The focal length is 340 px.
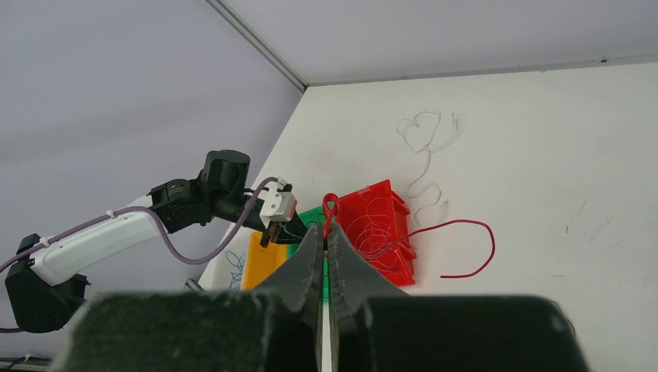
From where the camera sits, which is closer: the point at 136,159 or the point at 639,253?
the point at 639,253

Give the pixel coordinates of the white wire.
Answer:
[423, 132]

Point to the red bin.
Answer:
(389,264)

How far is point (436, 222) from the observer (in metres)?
0.591

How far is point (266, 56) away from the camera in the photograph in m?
1.047

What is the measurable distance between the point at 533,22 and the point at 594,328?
1.578 feet

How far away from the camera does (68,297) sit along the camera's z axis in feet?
1.632

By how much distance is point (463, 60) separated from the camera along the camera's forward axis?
707 mm

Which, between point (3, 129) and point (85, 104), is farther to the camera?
point (85, 104)

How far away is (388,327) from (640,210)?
55.2cm

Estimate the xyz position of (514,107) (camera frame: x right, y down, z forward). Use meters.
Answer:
(0.334, -0.148, 0.603)

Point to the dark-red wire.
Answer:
(492, 235)

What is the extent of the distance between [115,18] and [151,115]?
0.235 m

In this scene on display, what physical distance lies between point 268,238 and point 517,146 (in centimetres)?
45.7

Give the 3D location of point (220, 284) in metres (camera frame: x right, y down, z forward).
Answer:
(-0.256, 0.225, 0.786)

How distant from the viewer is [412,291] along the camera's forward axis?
22.06 inches

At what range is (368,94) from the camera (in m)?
0.889

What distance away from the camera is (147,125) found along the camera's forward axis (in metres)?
0.872

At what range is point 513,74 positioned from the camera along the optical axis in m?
0.637

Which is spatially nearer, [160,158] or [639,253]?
[639,253]
